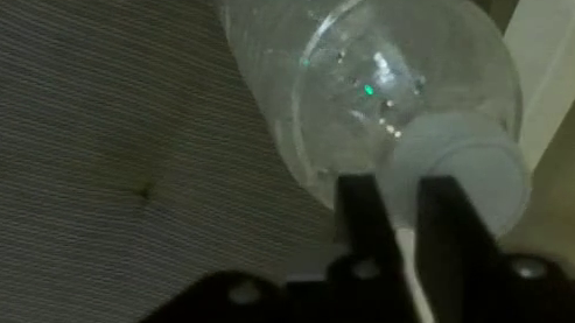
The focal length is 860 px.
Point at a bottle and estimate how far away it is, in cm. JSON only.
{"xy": [371, 56], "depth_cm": 19.7}
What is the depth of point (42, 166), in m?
0.38
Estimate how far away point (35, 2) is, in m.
0.34
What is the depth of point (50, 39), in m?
0.35
